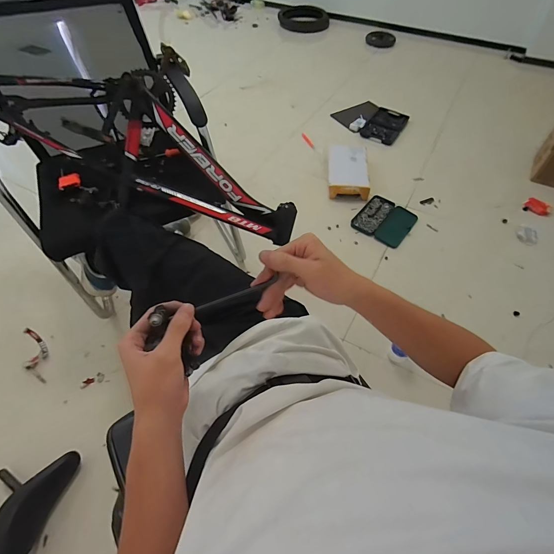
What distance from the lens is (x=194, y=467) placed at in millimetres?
381

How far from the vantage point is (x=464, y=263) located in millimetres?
1260

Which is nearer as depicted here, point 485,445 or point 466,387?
point 485,445

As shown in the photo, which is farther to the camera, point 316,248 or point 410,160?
point 410,160

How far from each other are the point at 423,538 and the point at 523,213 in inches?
66.00

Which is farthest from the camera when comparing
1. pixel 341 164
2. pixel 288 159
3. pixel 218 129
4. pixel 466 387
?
pixel 218 129

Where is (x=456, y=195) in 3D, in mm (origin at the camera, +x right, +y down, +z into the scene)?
(891, -408, 1455)

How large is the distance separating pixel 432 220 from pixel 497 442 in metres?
1.372

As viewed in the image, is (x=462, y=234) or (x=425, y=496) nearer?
(x=425, y=496)

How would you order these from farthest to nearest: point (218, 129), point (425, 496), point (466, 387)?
point (218, 129)
point (466, 387)
point (425, 496)

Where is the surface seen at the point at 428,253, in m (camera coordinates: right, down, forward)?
(0.672, -0.105, 1.310)

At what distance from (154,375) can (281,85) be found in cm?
249.8

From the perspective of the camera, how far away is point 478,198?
144.9 cm

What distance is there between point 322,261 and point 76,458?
3.268 ft

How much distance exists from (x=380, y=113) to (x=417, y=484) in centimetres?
206.0

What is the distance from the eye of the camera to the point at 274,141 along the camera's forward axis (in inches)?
73.48

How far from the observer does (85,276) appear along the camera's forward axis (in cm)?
98.1

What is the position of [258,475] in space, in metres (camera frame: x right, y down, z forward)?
(-0.016, 0.182, 0.290)

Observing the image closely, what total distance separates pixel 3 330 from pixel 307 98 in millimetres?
2081

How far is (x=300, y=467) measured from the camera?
0.271 m

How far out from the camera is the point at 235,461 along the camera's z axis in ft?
1.054

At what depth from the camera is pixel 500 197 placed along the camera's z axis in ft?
4.645

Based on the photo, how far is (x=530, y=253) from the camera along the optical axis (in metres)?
1.278
